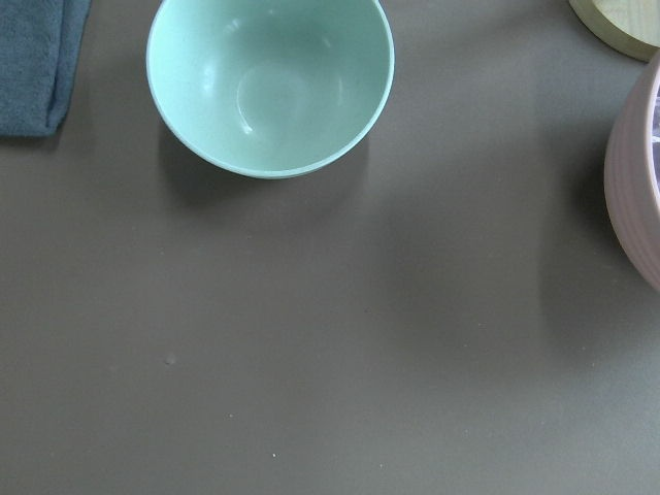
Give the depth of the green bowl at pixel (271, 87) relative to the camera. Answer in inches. Around 12.1 in
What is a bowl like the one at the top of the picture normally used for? Holding or serving food
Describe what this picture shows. A grey surface seen from above, with an empty light green bowl at the top, a folded blue-grey cloth in the top left corner, and a pink ridged container and a round wooden item partly in view on the right.
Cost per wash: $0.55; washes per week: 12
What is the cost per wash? The cost per wash is $0.55.
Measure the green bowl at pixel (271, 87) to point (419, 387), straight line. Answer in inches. Around 8.3 in
